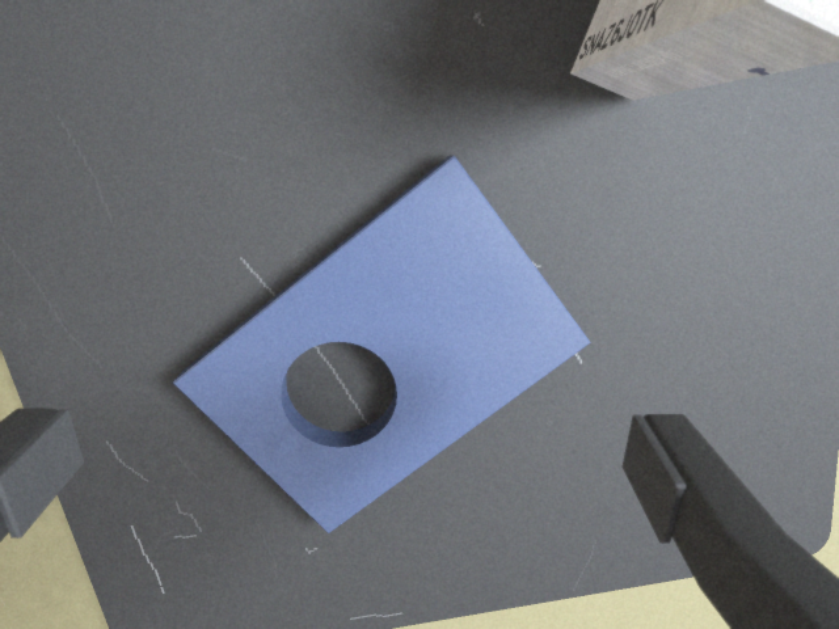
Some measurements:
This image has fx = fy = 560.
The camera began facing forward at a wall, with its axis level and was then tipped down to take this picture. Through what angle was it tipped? 73°
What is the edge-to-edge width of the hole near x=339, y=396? 3.3 centimeters
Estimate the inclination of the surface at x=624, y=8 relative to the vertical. 0°
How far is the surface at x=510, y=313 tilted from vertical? 90°
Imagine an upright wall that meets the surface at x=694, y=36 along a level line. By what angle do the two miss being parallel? 0°
